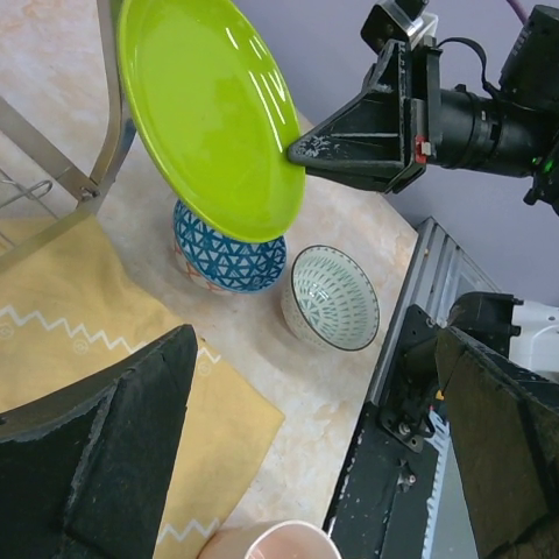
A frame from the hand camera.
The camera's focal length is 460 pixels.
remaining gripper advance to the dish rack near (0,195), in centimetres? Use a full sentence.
Along the tool axis, the dish rack near (0,195) sits beyond the tool tip by 19.9cm.

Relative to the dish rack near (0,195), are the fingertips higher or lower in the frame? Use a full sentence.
In the frame, the fingertips appear lower than the dish rack near (0,195).

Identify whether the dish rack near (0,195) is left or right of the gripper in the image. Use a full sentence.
To line up with the dish rack near (0,195), the gripper must shift left.

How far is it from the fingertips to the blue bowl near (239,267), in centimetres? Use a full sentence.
From the end effector fingertips to the blue bowl near (239,267) it is 31.9cm.

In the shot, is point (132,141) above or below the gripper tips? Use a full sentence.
Point (132,141) appears above the gripper tips in the shot.

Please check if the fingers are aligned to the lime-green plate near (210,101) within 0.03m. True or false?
false

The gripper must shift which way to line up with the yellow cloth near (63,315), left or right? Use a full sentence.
The yellow cloth near (63,315) lies to the gripper's left.

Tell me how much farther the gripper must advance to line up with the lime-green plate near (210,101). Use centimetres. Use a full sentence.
Depth-wise, along the approach, the lime-green plate near (210,101) lies in front of the fingers by 17.1cm.

